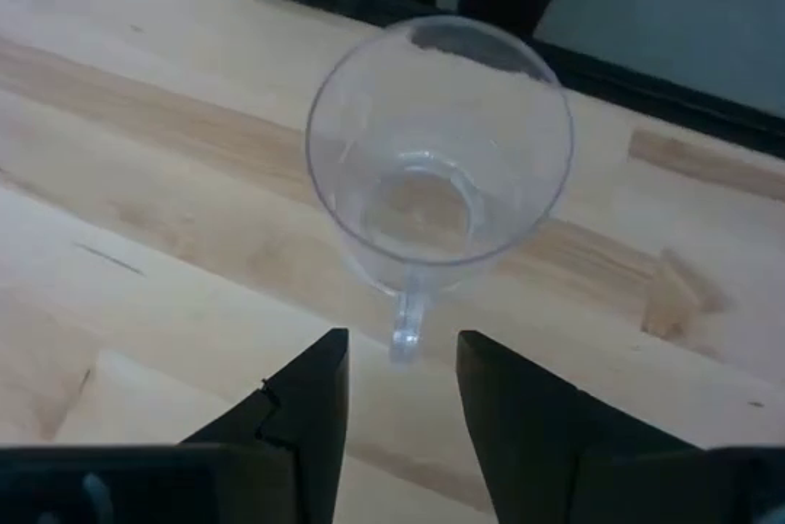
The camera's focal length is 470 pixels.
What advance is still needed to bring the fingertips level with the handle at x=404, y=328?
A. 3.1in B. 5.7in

A.

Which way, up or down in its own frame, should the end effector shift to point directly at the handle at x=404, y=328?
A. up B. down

B.

